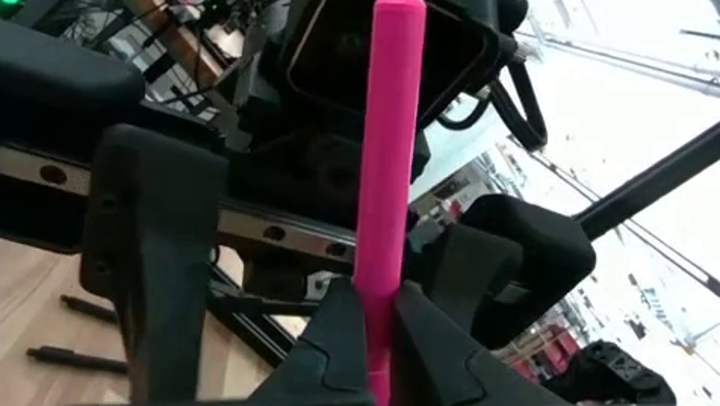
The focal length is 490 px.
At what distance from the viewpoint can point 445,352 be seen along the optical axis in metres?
0.073

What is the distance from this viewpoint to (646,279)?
14.004ft

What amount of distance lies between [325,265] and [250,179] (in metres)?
0.041

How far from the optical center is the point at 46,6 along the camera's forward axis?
1.417 metres

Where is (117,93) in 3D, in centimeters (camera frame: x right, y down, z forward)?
(-6.1, -2.7, 12.1)

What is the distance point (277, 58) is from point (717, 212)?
4335 mm

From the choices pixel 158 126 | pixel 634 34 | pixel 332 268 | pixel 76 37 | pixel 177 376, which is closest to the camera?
pixel 177 376

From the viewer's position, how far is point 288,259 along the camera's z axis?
16.9 centimetres

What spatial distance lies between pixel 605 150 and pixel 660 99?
0.857 metres

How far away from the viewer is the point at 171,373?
0.096 meters

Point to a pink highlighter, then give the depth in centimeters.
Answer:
[386, 174], 9.3 centimeters

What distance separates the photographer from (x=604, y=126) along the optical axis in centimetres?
443.0

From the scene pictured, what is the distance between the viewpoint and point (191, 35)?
1.510 meters

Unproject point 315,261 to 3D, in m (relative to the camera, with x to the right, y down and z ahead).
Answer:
(-0.016, 0.020, 0.169)

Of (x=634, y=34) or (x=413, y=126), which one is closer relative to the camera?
(x=413, y=126)

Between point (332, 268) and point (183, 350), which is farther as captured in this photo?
point (332, 268)

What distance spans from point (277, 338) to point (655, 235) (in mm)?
4415

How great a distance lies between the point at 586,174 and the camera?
15.913 feet
